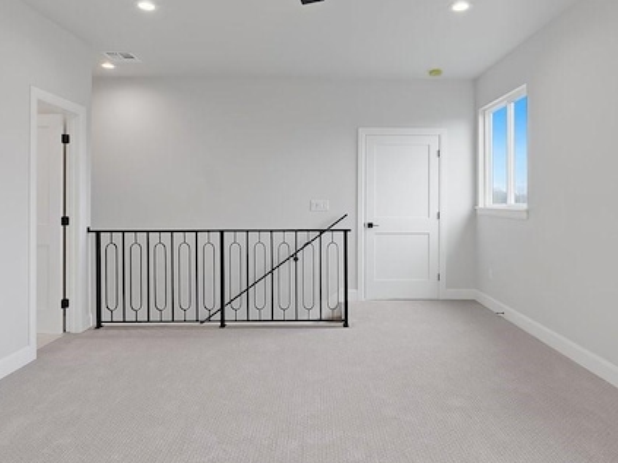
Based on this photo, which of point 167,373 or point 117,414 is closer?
point 117,414

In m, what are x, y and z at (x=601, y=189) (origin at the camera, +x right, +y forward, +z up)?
(1.96, 3.12, 0.29)

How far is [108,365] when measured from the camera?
144 inches

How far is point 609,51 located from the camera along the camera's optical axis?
2.97 metres

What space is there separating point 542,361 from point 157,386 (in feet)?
8.91

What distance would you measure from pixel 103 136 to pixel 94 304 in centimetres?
197

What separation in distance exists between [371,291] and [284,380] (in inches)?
104

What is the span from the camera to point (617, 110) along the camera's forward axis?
9.58 feet

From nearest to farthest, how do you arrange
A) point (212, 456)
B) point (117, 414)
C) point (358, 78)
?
point (212, 456)
point (117, 414)
point (358, 78)

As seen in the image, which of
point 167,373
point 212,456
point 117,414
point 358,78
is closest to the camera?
point 212,456

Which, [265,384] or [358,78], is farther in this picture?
[358,78]

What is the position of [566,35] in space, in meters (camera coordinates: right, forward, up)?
(1.96, 3.49, 1.49)

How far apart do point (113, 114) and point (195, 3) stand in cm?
266

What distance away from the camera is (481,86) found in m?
5.34

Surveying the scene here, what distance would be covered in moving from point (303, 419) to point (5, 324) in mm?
2204

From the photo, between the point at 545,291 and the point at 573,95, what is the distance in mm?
1589

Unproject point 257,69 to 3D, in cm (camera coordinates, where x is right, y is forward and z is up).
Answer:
(-56, 519, 178)

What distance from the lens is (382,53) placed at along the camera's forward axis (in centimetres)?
453

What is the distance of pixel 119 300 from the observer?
5859mm

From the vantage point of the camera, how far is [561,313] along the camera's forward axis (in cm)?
368

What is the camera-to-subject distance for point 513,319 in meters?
4.63

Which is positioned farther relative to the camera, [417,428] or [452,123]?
[452,123]

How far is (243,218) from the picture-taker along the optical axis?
570 centimetres
